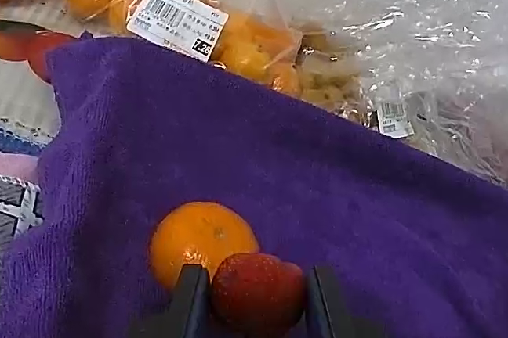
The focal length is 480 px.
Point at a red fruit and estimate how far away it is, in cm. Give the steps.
Position in the image: (257, 289)
Opposite edges: (254, 336), (262, 253)
Size in pixels = √((262 - 254)² + (336 - 253)²) = 83 px
Physical size ≈ 2.1 cm
Distance = focal length × physical size / size in pixels = 480 × 2.1 / 83 = 12.1 cm
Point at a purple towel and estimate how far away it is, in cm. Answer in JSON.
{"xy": [453, 261], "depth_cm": 28.3}
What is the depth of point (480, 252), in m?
0.307
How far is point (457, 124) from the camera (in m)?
0.323
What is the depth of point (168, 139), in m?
0.219
